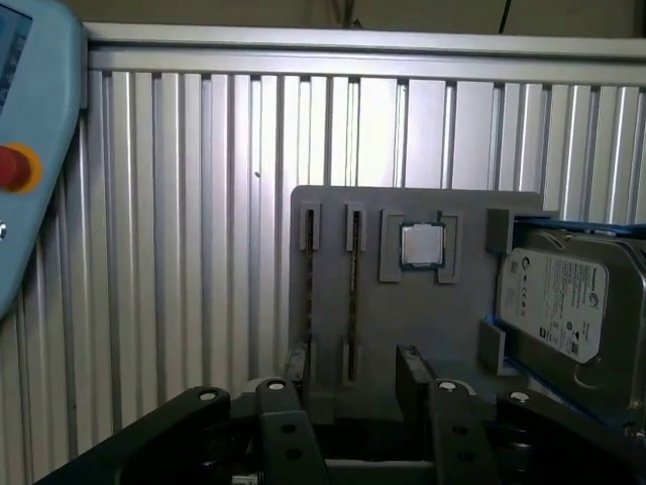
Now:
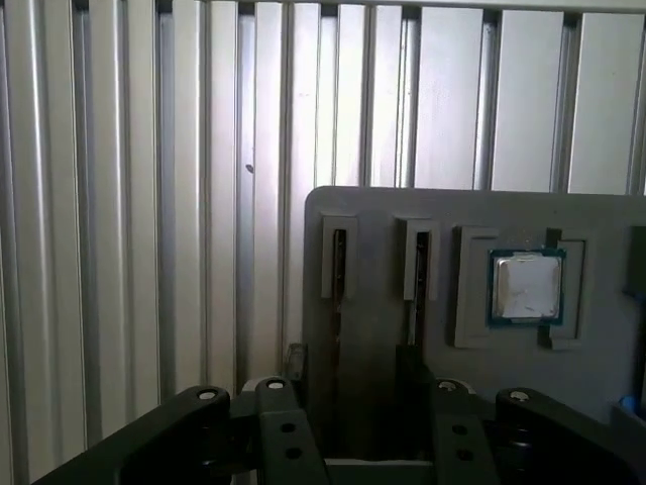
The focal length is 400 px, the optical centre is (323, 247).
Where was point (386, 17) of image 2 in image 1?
[339, 84]
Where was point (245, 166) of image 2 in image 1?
[254, 173]
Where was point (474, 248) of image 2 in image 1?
[390, 221]
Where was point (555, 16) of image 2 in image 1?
[441, 83]
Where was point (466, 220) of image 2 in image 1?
[386, 205]
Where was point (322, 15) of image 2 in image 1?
[300, 83]
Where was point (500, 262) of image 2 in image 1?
[405, 229]
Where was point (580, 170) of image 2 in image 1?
[459, 175]
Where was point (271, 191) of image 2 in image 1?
[270, 188]
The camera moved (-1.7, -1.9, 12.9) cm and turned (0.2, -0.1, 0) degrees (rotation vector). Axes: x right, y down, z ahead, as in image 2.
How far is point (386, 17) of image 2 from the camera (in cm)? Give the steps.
Match in image 1: (339, 84)
Lens distortion: small
Corrected for the turn = (339, 84) rotated by (-0.2, 0.1, 0) degrees = (340, 86)
Disparity in y = 86 - 17 = 69 px
Pixels from centre = 86 - 247 = -161 px
Depth = (focal length * move down - pixels from centre * move ahead) / disparity = (400 * (-1.9) - (-161) * 12.9) / 69 = (-760 - (-2076.9)) / 69 = 1316.9 / 69 = 19.1 cm
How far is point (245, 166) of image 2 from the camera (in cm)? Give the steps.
Match in image 1: (254, 173)
Lens distortion: small
Corrected for the turn = (254, 173) rotated by (-0.2, 0.1, 0) degrees = (255, 174)
Disparity in x = 255 - 245 = 10 px
Pixels from centre = 255 - 323 = -68 px
Depth = (focal length * move right - pixels from centre * move ahead) / disparity = (400 * (-1.7) - (-68) * 12.9) / 10 = (-680 - (-877.2)) / 10 = 197.2 / 10 = 19.7 cm
